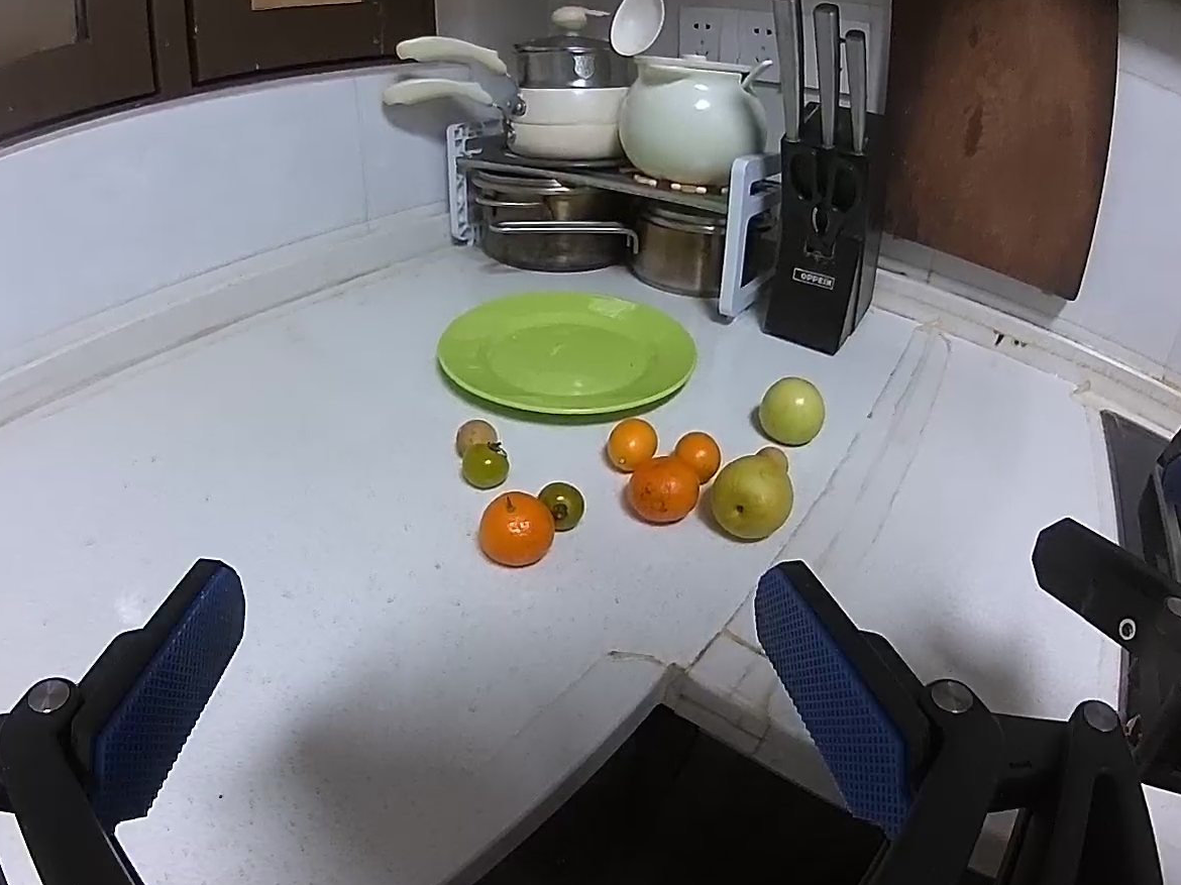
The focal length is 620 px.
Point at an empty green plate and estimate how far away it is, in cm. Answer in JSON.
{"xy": [565, 355], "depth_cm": 54.4}
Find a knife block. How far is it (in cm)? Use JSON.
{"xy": [823, 264], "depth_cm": 52.1}
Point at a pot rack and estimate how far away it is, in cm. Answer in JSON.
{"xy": [677, 192], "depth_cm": 57.7}
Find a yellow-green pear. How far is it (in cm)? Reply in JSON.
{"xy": [752, 493], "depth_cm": 32.6}
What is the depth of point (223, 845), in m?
0.190
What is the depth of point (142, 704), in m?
0.067
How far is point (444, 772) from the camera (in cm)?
23.0
